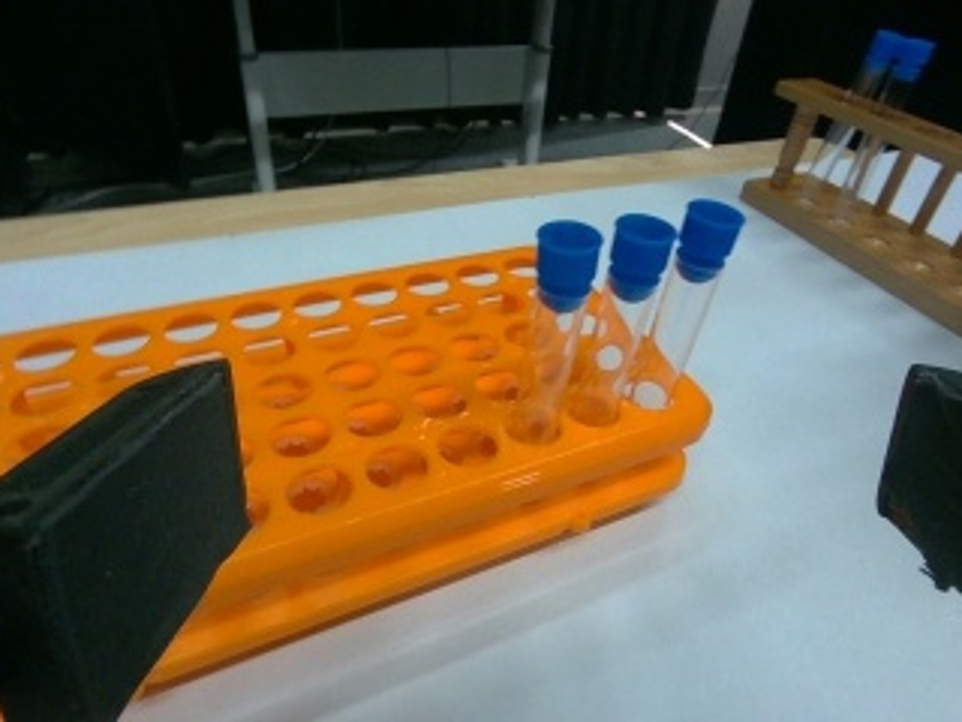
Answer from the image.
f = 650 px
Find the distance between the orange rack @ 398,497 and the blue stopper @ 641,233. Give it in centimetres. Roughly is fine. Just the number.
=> 10
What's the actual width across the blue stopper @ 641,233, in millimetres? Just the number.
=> 14
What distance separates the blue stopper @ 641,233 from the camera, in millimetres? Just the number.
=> 167
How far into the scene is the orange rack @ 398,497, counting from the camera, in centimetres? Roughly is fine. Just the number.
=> 18
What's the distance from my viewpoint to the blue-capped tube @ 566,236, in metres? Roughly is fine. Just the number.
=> 0.17
